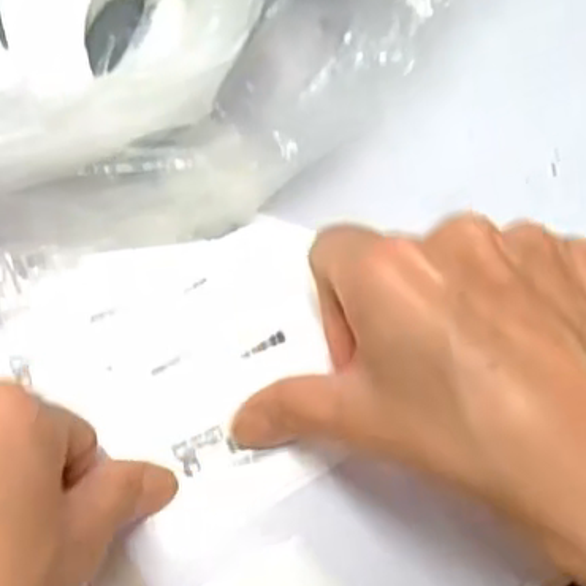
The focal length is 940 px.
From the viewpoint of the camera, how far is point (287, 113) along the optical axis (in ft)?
1.12

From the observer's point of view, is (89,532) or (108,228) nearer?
(89,532)

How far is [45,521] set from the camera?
0.778 ft

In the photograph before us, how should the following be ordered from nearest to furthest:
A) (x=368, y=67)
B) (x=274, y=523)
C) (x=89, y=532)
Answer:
(x=89, y=532)
(x=274, y=523)
(x=368, y=67)

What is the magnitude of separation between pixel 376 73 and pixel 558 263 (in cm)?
10.9

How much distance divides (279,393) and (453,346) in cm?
6.6

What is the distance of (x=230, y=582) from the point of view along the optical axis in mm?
305

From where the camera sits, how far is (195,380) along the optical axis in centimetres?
31.5

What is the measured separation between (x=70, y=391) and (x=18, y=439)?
0.08 meters

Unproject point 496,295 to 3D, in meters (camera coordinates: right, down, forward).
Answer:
(0.052, 0.001, 0.253)

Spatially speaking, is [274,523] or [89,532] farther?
[274,523]

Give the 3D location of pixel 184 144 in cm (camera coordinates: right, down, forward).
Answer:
(-3.9, -5.2, 34.0)

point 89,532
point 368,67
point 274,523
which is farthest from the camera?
point 368,67

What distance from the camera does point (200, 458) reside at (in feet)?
1.02

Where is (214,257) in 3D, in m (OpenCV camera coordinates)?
(-0.027, -0.012, 0.319)

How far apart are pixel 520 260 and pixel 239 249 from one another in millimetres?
98

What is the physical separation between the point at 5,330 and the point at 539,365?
0.18m

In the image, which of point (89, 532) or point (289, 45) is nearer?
point (89, 532)

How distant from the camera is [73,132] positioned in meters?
0.27

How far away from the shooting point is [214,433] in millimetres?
313

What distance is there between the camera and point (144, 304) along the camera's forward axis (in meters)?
0.31

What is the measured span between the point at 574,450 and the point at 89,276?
0.535 ft

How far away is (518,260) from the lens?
0.870ft
